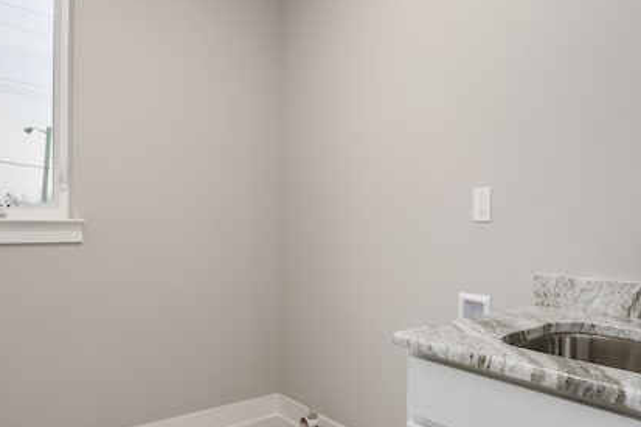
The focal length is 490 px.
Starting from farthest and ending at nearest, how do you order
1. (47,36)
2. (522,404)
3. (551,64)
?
(47,36) > (551,64) > (522,404)

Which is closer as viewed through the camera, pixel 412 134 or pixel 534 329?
pixel 534 329

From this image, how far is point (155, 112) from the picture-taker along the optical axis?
8.47 feet

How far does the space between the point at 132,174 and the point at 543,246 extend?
6.33 feet

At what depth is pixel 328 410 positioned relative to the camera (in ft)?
8.21

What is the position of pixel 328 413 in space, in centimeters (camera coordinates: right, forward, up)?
(5, 250, -104)

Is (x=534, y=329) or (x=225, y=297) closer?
(x=534, y=329)

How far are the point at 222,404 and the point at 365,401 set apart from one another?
0.89 metres

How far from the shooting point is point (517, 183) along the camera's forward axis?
1.62m

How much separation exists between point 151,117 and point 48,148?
18.2 inches

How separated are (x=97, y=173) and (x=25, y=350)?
83 cm

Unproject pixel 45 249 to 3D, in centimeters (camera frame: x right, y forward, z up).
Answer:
(-119, 232, -16)

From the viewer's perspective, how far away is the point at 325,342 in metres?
2.56

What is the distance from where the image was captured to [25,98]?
93.9 inches

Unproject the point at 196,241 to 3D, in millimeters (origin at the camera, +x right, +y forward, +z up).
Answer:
(-642, 2678, -153)

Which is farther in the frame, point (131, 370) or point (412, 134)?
point (131, 370)

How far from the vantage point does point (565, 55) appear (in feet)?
4.88

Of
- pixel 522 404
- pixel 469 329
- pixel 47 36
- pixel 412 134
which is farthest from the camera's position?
pixel 47 36

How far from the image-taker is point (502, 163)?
167cm

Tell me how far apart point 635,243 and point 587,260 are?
152 millimetres

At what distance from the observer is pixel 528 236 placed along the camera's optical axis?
158 cm

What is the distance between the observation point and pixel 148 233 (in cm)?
255

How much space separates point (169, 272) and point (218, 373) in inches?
24.5
